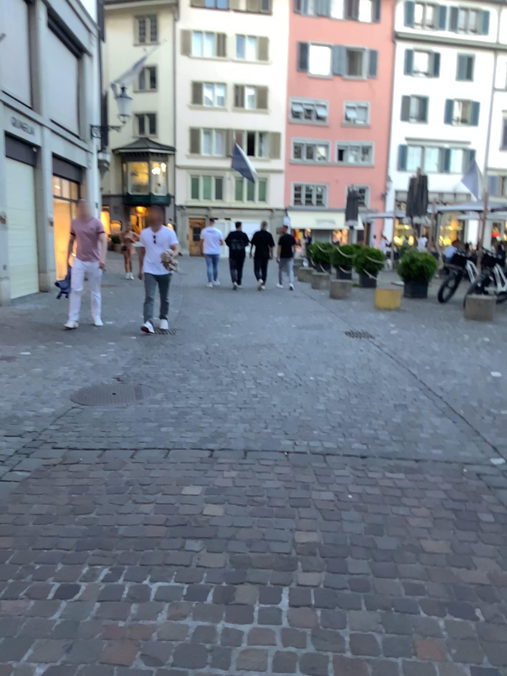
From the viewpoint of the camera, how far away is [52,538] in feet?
7.97

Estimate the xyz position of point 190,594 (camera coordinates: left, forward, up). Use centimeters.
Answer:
(23, 202, -96)

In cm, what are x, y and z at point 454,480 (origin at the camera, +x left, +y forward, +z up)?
(-109, 302, -81)

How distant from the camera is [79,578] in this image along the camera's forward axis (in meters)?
2.13

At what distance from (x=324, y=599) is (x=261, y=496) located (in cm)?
84

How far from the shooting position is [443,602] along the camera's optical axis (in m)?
2.00

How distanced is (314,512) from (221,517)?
0.44 metres

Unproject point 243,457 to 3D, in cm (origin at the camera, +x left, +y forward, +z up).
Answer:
(6, 333, -75)

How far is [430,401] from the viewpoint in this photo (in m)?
4.50

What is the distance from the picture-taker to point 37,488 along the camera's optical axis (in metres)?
2.94

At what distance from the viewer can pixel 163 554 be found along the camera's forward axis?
228 cm

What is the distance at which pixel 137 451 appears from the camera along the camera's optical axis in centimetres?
341

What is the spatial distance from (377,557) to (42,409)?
294 centimetres

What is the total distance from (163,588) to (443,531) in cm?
126

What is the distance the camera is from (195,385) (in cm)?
488

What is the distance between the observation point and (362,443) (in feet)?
11.7
